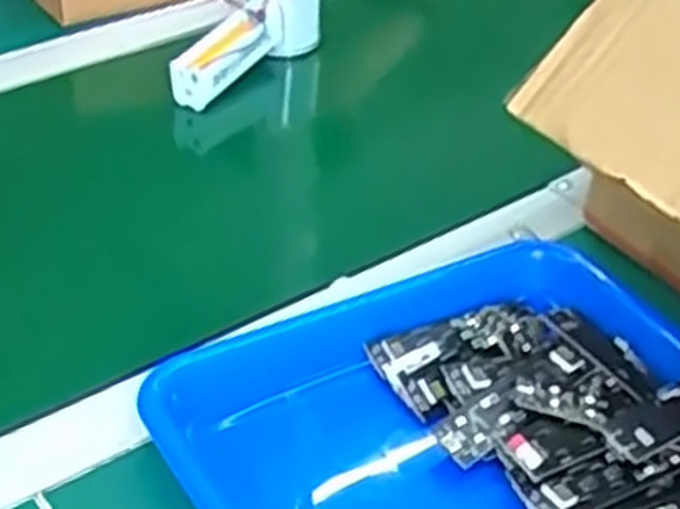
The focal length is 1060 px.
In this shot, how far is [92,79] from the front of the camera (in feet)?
2.55

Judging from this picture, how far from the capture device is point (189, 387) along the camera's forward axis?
47.0 centimetres

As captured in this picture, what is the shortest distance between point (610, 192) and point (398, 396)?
7.64 inches

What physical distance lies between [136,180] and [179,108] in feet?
0.32

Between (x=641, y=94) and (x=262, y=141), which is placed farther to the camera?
(x=262, y=141)

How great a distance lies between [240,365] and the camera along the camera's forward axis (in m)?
0.49

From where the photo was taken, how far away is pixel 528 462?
17.52 inches

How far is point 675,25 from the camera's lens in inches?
19.31

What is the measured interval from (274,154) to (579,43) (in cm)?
36.7

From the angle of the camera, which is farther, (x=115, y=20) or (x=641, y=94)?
(x=115, y=20)

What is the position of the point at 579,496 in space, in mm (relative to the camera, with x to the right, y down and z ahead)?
(99, 101, 440)

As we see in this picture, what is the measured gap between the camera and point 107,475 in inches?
18.17

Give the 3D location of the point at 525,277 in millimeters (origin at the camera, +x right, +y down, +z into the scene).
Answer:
(96, 13, 561)

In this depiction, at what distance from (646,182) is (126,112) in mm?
446

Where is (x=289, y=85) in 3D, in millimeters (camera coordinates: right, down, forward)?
(-39, -128, 814)

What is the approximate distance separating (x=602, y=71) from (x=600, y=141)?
0.04 metres

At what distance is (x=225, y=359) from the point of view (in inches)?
19.03

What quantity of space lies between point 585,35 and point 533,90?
35 millimetres

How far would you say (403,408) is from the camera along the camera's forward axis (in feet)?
1.61

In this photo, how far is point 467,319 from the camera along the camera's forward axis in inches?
21.10
